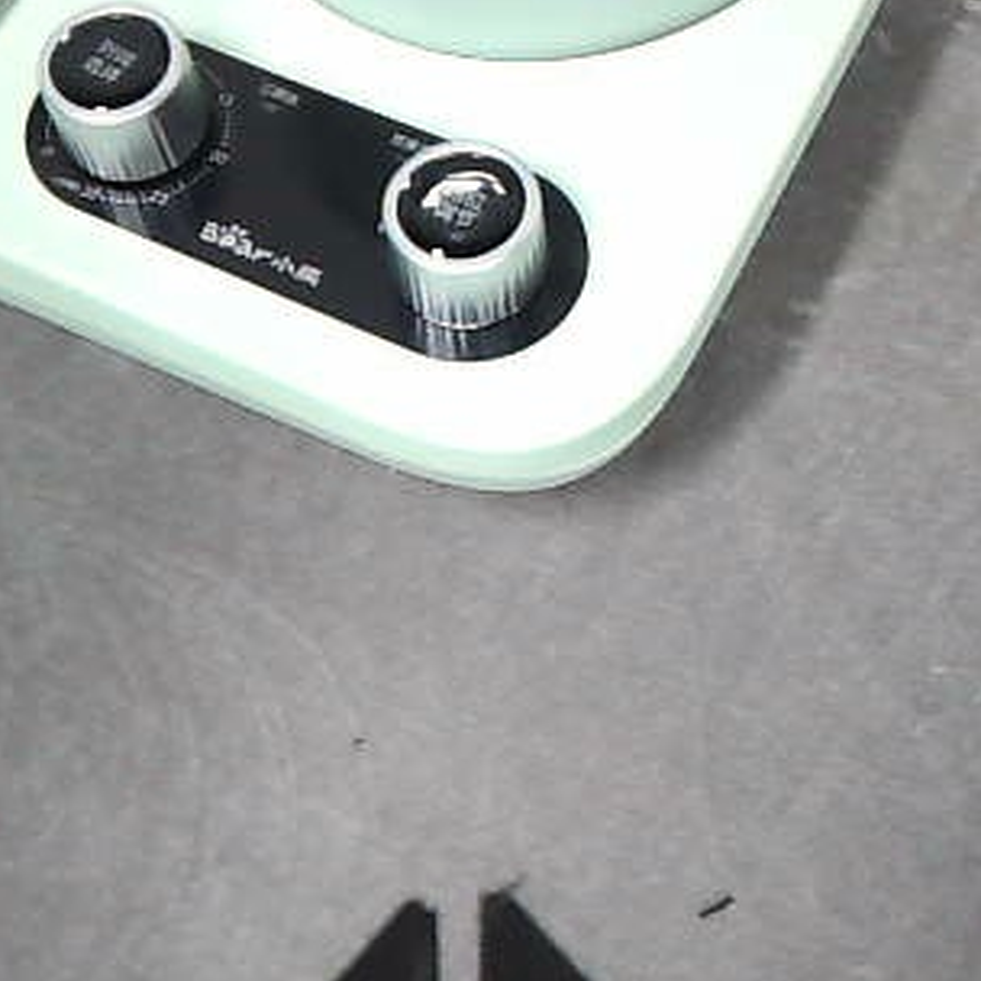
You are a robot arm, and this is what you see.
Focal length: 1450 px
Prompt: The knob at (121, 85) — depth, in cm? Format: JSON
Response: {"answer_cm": 31.1}

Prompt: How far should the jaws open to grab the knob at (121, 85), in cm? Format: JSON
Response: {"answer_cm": 3.2}

